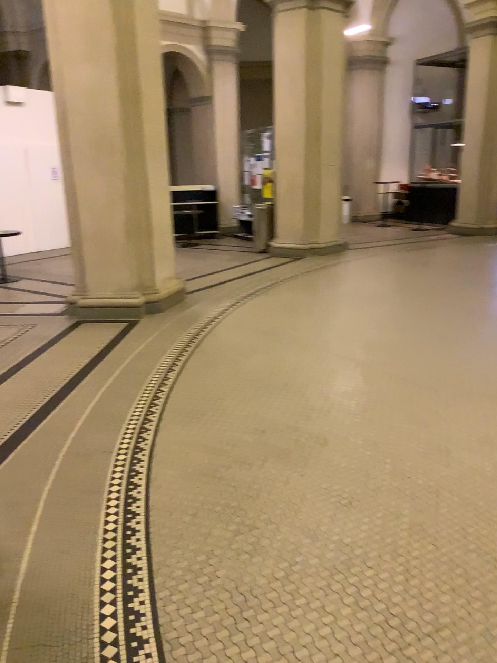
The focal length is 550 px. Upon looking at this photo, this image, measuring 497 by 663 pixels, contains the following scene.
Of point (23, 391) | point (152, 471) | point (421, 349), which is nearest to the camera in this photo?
point (152, 471)

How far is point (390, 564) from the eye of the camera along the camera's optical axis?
2.20 metres

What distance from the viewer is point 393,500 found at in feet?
8.63

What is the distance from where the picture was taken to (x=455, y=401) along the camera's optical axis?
3707 millimetres

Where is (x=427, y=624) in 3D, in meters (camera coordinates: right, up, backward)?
(0.62, -1.04, -1.90)

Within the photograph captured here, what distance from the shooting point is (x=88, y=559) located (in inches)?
88.7

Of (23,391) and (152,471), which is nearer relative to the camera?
(152,471)

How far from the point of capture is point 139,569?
2.19 meters

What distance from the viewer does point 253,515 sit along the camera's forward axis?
2527 millimetres

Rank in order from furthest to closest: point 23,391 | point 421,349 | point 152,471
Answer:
point 421,349 > point 23,391 > point 152,471

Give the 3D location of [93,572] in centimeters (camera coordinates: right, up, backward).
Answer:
(-61, -98, -218)

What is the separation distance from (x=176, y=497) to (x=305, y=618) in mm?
948

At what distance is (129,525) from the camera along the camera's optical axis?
2.45m

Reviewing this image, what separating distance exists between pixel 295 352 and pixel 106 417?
1.81 metres

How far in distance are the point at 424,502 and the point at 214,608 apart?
3.78 feet

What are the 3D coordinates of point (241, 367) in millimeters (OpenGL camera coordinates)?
(-54, -350, -4410)

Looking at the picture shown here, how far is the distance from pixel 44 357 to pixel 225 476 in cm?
248

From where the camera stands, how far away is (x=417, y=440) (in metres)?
3.19

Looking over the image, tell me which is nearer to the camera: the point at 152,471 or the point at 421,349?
the point at 152,471

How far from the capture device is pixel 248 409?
366 cm

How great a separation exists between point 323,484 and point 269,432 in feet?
2.10

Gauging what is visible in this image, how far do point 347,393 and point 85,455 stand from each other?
1.81 metres
